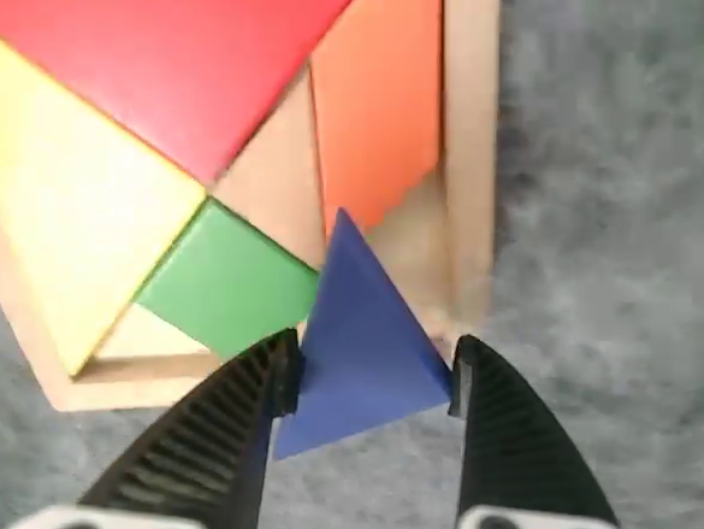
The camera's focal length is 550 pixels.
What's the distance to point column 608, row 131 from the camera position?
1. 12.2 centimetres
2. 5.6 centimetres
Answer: 1.
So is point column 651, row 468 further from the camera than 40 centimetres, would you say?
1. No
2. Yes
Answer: 1.
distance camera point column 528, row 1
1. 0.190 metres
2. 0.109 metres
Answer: 2.
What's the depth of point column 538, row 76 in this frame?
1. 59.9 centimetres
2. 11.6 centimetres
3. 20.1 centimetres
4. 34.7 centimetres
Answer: 2.
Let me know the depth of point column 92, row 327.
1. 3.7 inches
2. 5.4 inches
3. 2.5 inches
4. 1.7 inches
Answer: 2.
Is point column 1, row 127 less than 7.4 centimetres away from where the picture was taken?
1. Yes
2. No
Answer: 2.
